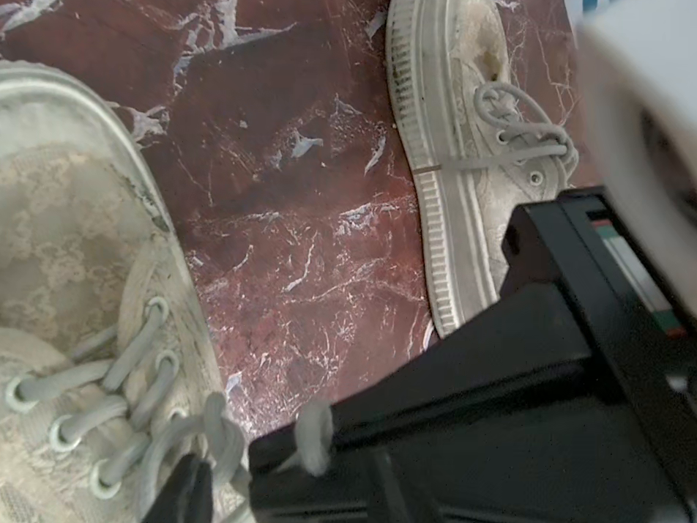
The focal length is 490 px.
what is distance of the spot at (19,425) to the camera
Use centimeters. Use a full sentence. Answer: From where the picture was taken, the spot at (19,425) is about 12.8 cm away.
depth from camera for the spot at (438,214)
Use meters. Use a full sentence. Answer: In this image, the depth of the spot at (438,214) is roughly 0.328 m.
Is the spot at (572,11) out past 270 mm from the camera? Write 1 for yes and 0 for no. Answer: 1
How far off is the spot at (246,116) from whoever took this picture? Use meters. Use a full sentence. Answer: Looking through the camera, the spot at (246,116) is about 0.241 m away.
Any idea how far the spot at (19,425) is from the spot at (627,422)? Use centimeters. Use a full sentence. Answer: The real-world distance between the spot at (19,425) and the spot at (627,422) is approximately 14.2 cm.
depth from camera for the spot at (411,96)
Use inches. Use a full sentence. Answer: The camera sees the spot at (411,96) at a depth of 12.3 in.
